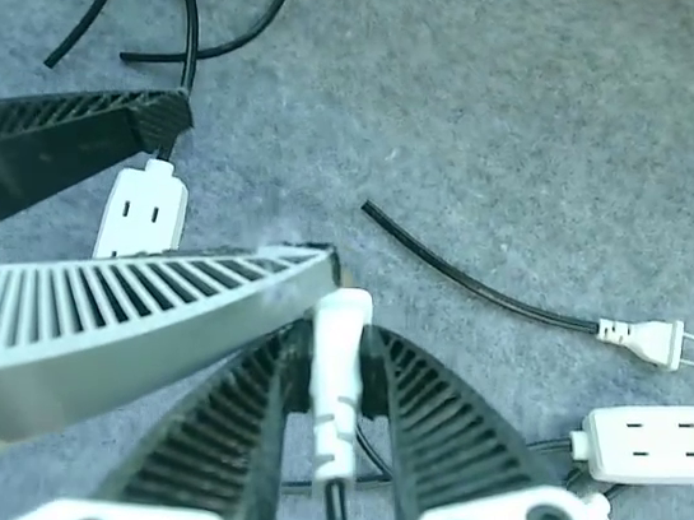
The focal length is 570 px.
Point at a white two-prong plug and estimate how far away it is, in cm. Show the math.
Position in the image: (656, 340)
Opposite edges: (651, 362), (652, 321)
Span in pixels = √((652 − 651)² + (362 − 321)²) = 41 px
True span ≈ 1.9 cm
Depth = focal length × true span / span in pixels = 570 × 1.9 / 41 = 26.4 cm
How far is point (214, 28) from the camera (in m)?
0.289
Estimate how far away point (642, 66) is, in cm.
31.4
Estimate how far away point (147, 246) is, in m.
0.239
